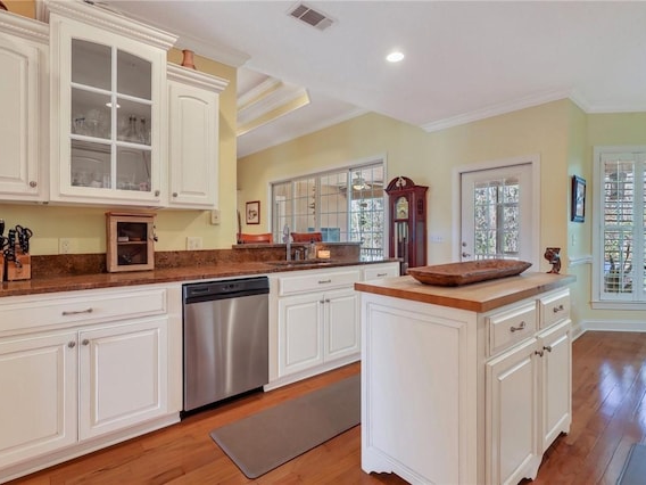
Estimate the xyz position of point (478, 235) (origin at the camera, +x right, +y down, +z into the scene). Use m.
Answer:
(1.90, -0.09, 4.22)

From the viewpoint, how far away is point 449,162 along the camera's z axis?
438 cm

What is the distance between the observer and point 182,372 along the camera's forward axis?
6.76 feet

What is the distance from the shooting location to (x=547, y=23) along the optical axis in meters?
2.38

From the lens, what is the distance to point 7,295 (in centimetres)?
153

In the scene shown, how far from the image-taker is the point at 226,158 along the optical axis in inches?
113

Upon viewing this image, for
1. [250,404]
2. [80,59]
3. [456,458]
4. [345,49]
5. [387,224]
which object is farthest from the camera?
[387,224]

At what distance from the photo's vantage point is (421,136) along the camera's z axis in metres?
4.65

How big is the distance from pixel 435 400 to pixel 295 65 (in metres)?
2.80

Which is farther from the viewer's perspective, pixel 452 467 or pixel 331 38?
pixel 331 38

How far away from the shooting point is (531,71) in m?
3.08

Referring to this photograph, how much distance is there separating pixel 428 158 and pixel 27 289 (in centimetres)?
431

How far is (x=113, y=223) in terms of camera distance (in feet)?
7.23

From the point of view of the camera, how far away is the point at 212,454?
181cm

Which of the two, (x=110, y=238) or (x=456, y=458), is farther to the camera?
(x=110, y=238)

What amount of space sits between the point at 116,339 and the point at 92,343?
0.11 metres

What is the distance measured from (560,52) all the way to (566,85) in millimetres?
765

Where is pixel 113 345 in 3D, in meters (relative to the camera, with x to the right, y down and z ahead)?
(-1.10, 0.54, 1.80)

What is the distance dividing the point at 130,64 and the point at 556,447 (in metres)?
3.30

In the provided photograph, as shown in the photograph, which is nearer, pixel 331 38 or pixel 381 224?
pixel 331 38

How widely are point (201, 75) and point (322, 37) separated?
3.06ft

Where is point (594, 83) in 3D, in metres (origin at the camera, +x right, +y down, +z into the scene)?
(2.70, -1.58, 3.43)

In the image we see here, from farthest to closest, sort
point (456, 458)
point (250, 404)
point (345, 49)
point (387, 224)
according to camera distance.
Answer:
point (387, 224)
point (345, 49)
point (250, 404)
point (456, 458)
